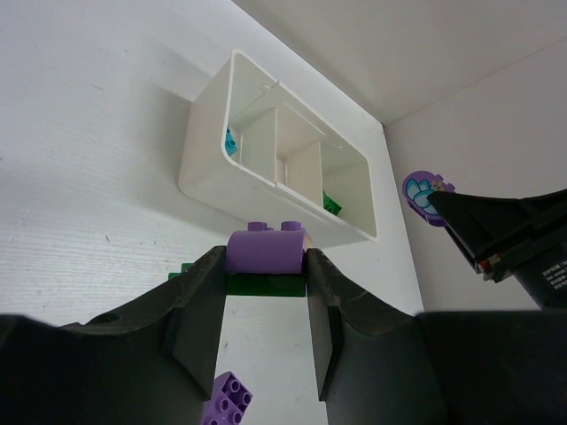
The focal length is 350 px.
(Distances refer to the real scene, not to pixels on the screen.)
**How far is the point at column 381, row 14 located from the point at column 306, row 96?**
20.5 cm

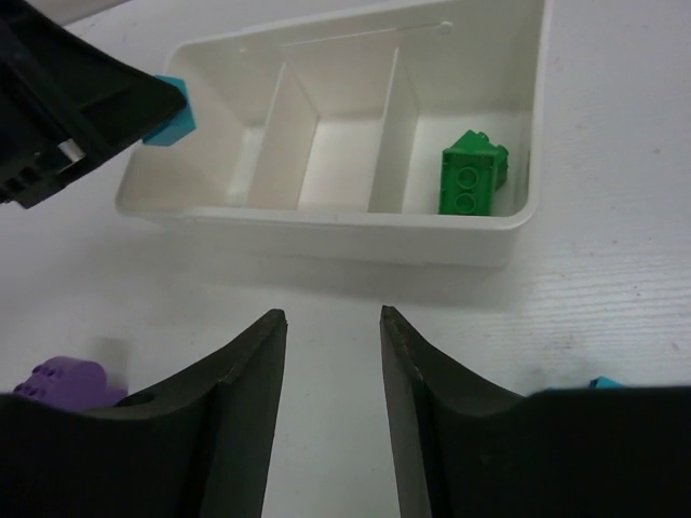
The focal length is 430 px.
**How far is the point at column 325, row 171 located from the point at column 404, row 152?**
7.1 cm

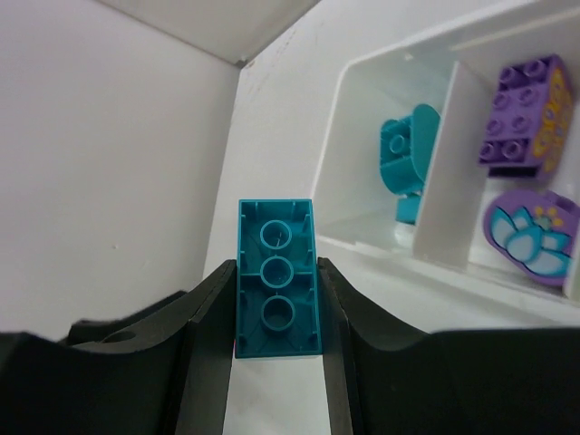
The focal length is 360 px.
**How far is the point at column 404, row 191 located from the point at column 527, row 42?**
11.4 cm

